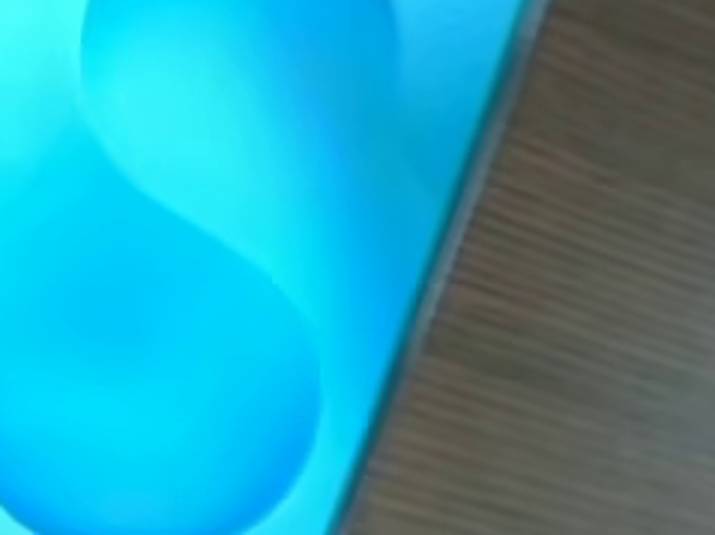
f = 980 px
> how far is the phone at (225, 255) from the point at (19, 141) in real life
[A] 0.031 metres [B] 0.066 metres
A
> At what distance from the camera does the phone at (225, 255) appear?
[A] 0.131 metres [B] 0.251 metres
A
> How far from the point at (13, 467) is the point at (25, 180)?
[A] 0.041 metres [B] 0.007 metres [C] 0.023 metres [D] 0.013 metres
A
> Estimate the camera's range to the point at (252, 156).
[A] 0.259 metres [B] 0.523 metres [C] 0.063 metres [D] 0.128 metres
D
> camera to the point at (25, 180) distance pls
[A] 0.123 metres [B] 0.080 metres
A
